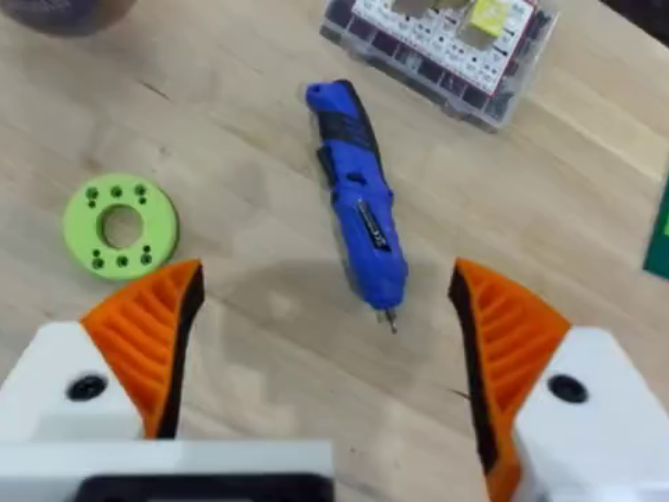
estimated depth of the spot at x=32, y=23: 0.42 metres
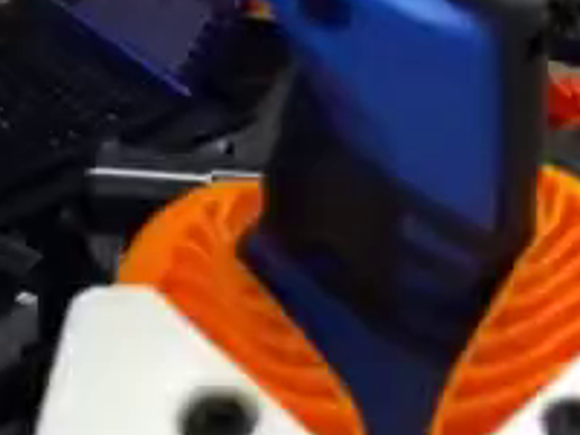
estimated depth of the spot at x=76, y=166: 0.95 metres
